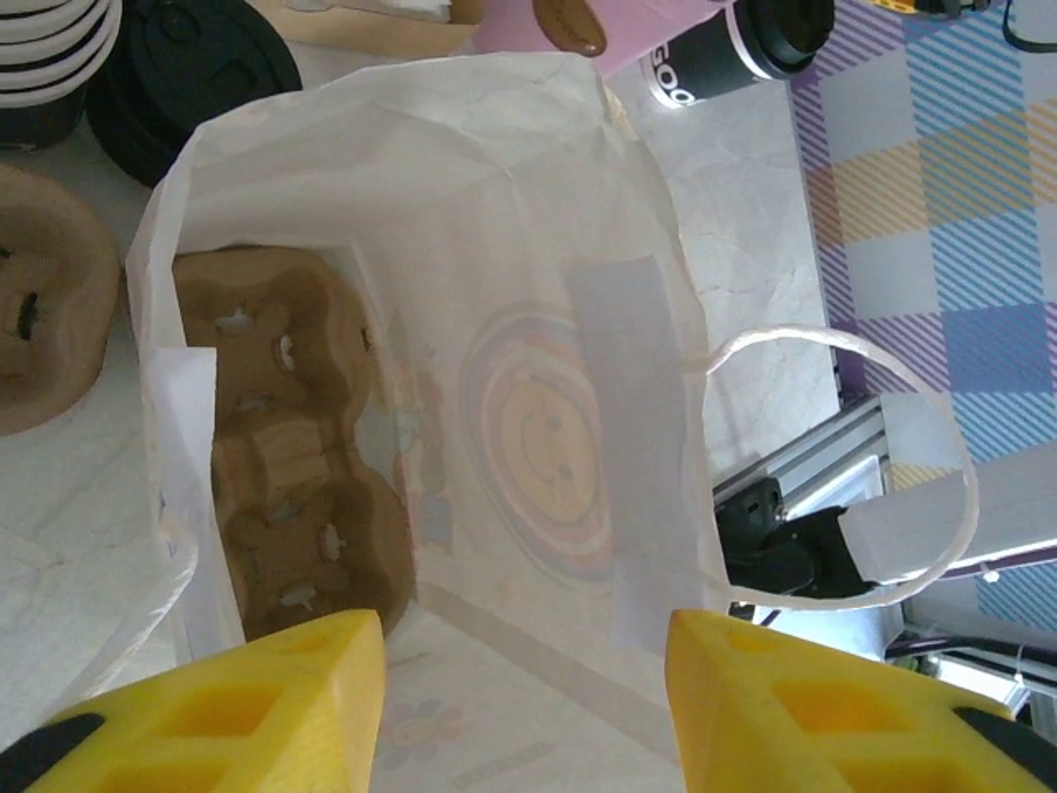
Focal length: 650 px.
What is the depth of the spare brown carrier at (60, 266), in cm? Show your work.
True size ≈ 9.4 cm
Endpoints: (60, 185), (60, 413)
Apparent size = 413 − 185 = 228 px
Depth = focal length × true size / apparent size = 650 × 9.4 / 228 = 26.8 cm
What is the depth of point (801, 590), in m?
0.472
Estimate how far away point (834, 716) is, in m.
0.070
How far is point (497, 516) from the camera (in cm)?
29.1
